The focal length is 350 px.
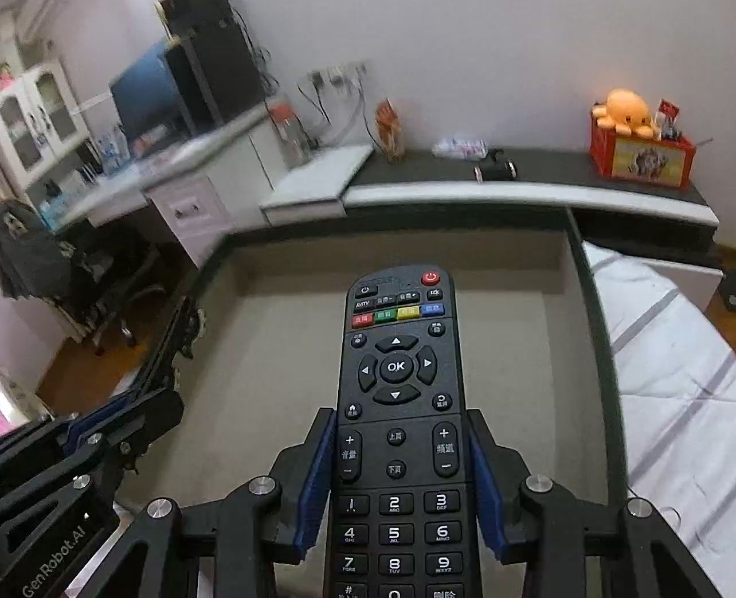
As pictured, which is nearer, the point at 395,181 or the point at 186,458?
the point at 186,458

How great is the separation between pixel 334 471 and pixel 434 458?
1.22 inches

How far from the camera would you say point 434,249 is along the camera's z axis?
9.93 inches

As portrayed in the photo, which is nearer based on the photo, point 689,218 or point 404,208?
point 404,208

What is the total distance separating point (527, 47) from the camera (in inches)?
32.65

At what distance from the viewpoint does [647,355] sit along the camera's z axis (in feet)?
0.55

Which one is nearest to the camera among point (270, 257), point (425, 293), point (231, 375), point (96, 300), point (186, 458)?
point (425, 293)

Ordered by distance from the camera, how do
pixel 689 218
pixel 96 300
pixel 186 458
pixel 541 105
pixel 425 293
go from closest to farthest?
pixel 425 293 < pixel 186 458 < pixel 689 218 < pixel 541 105 < pixel 96 300

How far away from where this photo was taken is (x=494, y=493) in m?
0.07

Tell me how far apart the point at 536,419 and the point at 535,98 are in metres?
1.17

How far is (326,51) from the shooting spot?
103.5cm

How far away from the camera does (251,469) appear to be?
188 millimetres

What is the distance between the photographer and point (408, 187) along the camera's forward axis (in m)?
1.03

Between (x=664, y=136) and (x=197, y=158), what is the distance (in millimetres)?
1416

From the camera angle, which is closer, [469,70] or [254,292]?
[254,292]

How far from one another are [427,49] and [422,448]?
48.48 inches

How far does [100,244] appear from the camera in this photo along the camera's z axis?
1.37 m

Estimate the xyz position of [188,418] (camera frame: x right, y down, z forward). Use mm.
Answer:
(-136, 85, 228)

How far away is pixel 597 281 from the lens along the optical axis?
0.22m

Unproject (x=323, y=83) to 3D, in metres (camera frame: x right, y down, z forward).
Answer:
(-0.177, -0.794, 1.126)

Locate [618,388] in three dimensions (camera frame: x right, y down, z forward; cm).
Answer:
(10.0, 3.4, 11.3)

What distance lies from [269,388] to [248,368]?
0.096 ft

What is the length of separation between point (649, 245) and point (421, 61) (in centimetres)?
92.4
